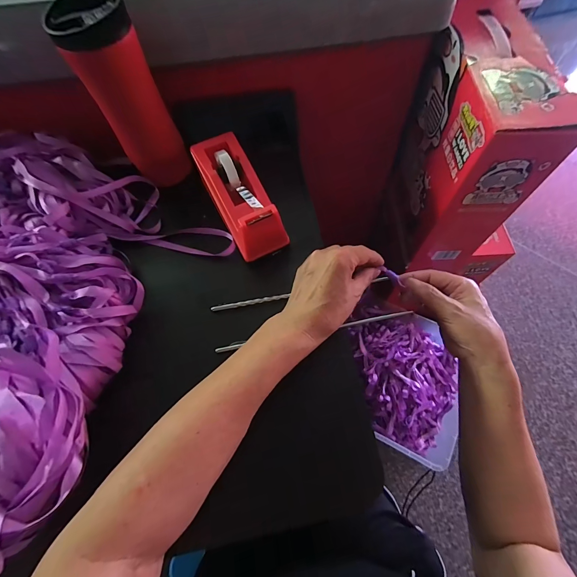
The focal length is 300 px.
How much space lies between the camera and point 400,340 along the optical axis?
68.3 cm

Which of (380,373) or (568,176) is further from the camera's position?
(568,176)

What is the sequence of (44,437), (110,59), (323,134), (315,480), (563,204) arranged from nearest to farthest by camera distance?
(44,437) → (110,59) → (315,480) → (323,134) → (563,204)

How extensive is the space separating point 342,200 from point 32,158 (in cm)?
46.1

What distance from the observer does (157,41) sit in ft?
1.43

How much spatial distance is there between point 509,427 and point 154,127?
52.4 centimetres

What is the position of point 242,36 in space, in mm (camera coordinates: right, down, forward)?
(-70, -392, 477)

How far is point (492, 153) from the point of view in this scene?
320mm

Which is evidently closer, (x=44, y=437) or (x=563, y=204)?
(x=44, y=437)

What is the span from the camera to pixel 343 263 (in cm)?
28.4

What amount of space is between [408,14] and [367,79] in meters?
0.09

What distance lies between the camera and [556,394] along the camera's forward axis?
3.296 ft

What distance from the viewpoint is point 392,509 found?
1.450 ft

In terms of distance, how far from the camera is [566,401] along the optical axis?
0.99 meters

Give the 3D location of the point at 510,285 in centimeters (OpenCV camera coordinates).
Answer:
(91.4, -1.1, 117.9)

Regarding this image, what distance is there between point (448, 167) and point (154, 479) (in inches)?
18.12

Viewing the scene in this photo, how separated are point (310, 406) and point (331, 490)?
12.6cm

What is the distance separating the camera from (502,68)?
0.34m

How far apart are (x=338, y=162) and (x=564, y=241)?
137.6 cm

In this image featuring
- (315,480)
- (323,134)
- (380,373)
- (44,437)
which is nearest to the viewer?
(44,437)

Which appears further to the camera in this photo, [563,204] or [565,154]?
[563,204]

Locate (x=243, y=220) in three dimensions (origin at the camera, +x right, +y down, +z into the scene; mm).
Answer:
(-47, -71, 322)

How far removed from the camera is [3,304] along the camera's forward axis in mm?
309
